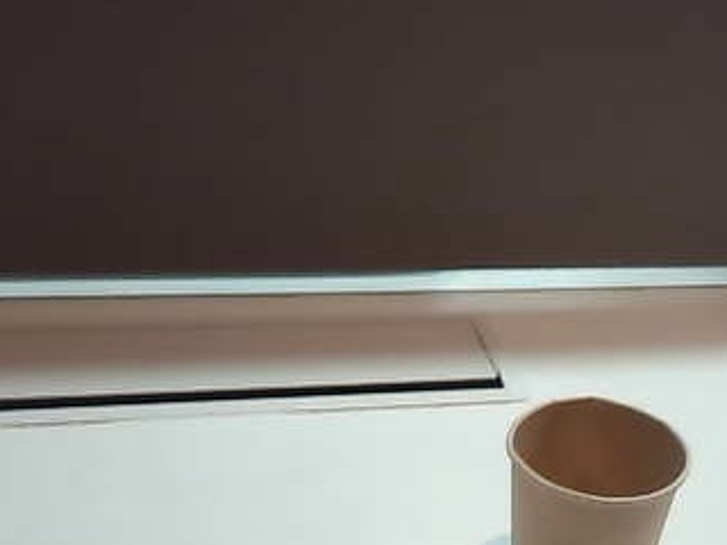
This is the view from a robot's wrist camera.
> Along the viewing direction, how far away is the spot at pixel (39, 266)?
~68.3 cm
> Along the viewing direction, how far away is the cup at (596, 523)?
~36.5 cm
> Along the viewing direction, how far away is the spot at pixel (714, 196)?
~72.4 cm
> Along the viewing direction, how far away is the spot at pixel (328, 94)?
~65.6 cm
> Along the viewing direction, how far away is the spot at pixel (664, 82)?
~68.1 cm
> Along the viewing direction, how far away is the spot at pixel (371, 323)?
~69.0 cm
